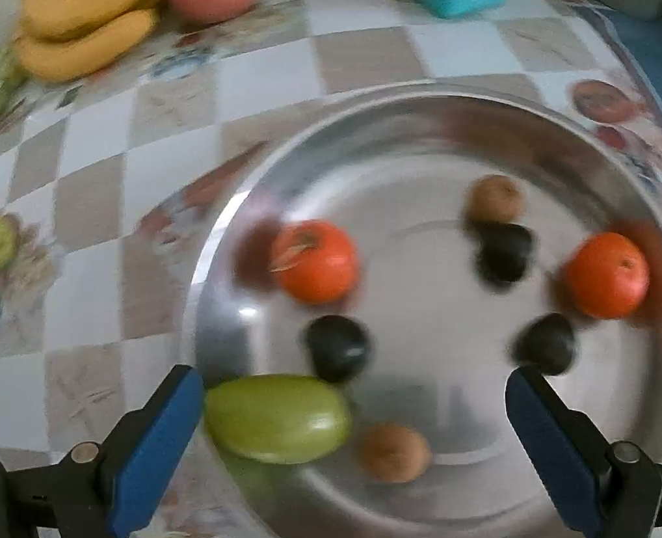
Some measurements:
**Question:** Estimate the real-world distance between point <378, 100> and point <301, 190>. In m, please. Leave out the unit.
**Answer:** 0.058

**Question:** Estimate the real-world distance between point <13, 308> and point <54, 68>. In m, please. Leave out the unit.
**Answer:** 0.209

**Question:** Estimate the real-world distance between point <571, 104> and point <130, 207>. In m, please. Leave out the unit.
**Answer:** 0.283

